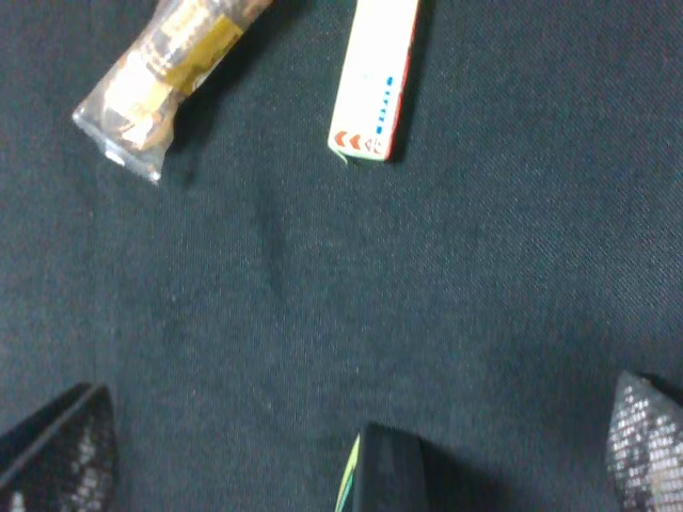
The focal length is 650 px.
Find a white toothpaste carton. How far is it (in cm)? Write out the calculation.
Position in the image: (378, 52)
Endpoints: (343, 71), (403, 84)
Apparent span = sqrt((403 - 343)**2 + (84 - 71)**2) = 61 px
Real span ~ 2.9 cm
Distance = focal length * real span / apparent span = 650 * 2.9 / 61 = 30.9 cm
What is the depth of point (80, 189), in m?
0.342
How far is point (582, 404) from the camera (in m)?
0.349
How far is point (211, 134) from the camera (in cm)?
33.4
